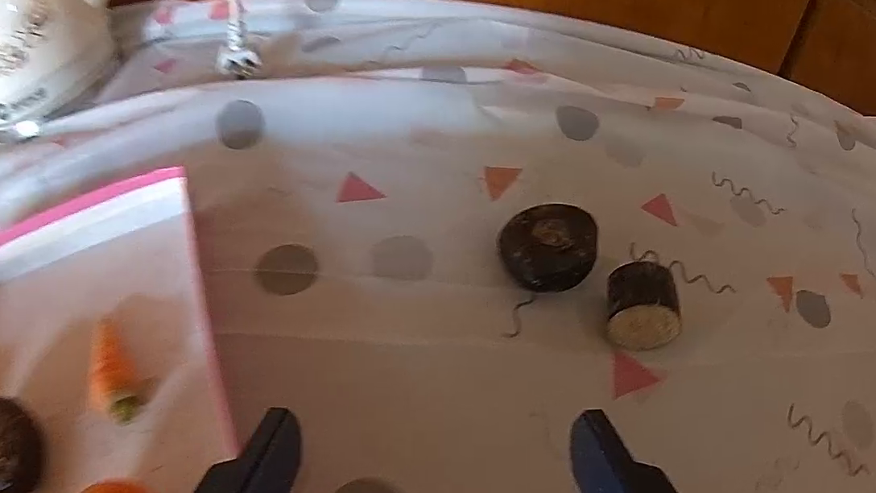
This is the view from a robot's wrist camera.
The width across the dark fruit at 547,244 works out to 4.7cm.
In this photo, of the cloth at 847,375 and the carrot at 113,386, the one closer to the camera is the carrot.
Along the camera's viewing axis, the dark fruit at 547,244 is 22.6cm out.
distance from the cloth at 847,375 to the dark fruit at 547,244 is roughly 20.8cm
